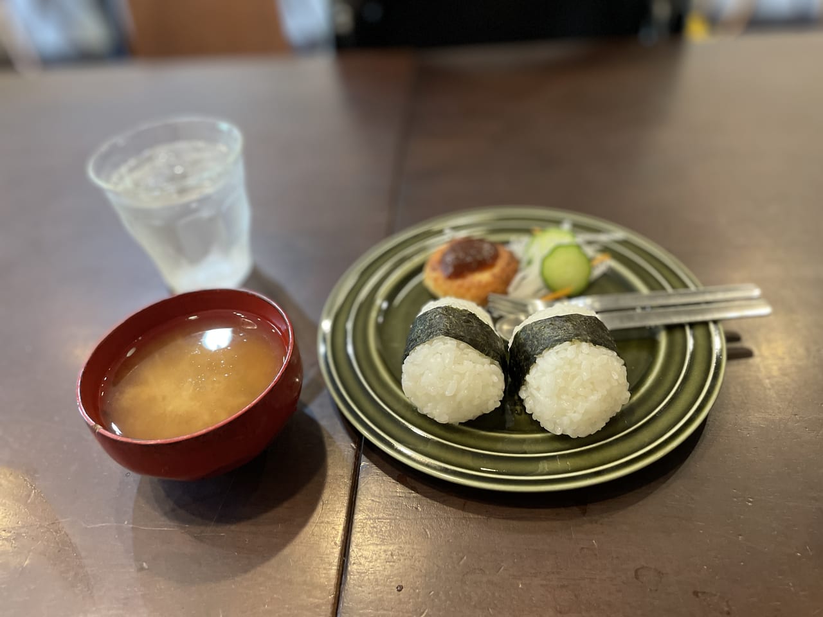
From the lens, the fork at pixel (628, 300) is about 467 mm away.
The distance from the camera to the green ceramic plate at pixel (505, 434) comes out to 398 mm.
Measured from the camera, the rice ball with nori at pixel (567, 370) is 388 mm away.
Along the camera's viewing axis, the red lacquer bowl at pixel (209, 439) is 363 mm out.
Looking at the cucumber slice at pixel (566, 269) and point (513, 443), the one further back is the cucumber slice at pixel (566, 269).
